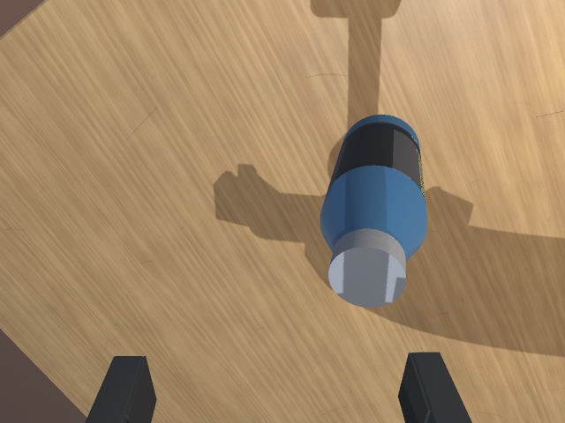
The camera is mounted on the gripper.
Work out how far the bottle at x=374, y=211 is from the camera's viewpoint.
Approx. 7 in
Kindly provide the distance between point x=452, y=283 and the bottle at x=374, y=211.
Approx. 7 in
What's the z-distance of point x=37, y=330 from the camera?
Approx. 19 in
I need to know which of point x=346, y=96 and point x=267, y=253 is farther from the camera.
Point x=267, y=253
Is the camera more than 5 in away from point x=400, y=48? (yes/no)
Yes
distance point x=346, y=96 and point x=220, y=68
Approx. 3 in
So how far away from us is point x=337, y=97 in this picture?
Approx. 11 in
